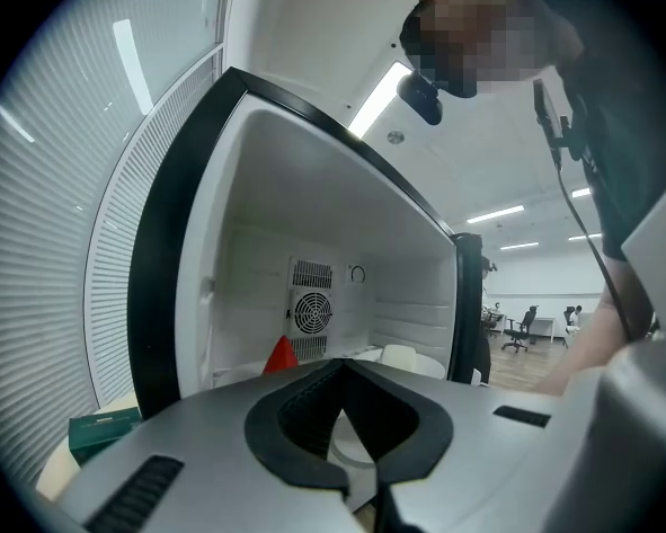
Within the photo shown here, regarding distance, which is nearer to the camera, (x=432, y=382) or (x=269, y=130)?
(x=432, y=382)

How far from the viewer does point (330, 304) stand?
1.163 ft

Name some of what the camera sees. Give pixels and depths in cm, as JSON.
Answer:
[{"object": "pale dish", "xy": [414, 360], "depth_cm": 23.3}]

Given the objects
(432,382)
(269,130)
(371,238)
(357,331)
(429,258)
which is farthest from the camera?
(357,331)

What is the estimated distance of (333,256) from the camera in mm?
370

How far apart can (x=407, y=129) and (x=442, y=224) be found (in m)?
2.997

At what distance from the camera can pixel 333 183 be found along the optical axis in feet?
0.508

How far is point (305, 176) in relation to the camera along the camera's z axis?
0.479ft

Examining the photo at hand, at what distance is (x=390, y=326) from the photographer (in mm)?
375

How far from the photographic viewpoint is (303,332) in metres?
0.309

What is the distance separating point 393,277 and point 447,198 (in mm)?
4378

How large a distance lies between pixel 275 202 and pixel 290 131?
0.098 m

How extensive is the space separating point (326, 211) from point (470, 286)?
30.0 cm

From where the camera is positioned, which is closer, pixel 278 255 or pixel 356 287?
pixel 278 255

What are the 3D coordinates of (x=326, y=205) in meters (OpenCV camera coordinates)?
(-0.008, -0.072, 0.195)

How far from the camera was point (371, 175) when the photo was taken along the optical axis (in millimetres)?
142

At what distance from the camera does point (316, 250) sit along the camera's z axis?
344 mm

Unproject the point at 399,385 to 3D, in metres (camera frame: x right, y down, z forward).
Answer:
(0.032, 0.058, 0.068)
